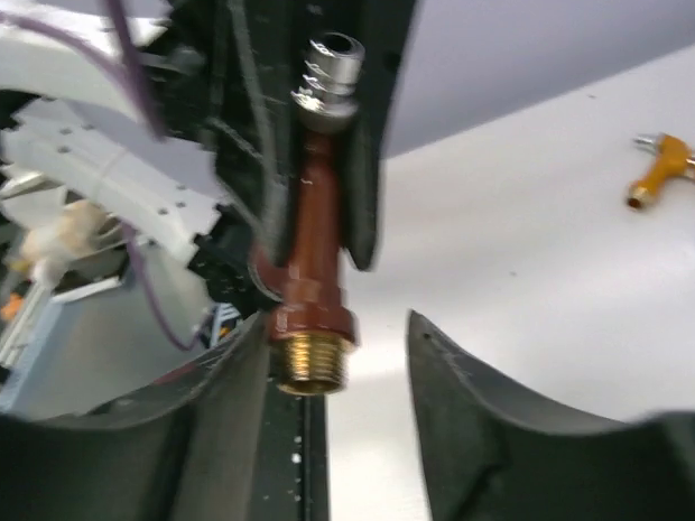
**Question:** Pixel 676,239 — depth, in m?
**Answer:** 0.415 m

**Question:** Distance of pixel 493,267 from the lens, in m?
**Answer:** 0.479 m

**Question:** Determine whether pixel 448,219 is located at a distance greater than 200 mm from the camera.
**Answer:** Yes

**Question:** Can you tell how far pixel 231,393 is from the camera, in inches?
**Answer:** 3.6 in

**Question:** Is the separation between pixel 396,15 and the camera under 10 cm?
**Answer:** No

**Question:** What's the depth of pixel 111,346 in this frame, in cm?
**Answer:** 64.9 cm

